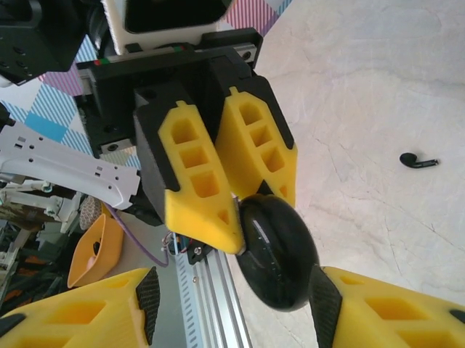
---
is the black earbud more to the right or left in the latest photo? right
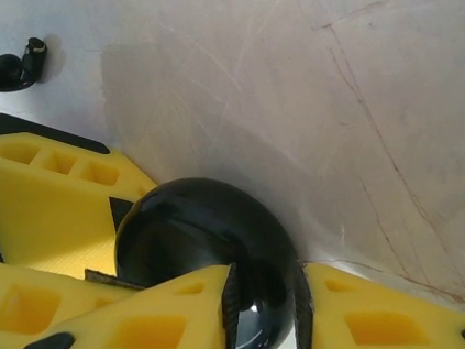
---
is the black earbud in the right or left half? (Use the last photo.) left
